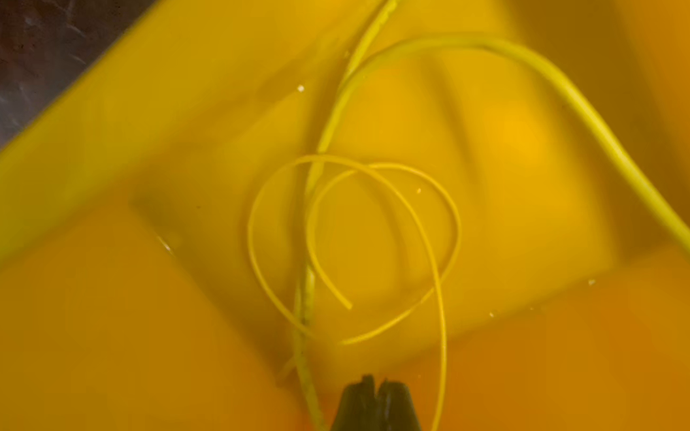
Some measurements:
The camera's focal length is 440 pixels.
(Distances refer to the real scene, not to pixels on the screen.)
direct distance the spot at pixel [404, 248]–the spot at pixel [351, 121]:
4.1 centimeters
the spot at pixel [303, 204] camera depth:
13.4 centimeters
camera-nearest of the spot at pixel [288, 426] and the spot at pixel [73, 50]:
the spot at pixel [73, 50]
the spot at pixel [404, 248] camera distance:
13.6 centimeters
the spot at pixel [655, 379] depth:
10.0 centimeters
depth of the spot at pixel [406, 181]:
12.5 centimeters
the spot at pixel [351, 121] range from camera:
11.9 centimeters
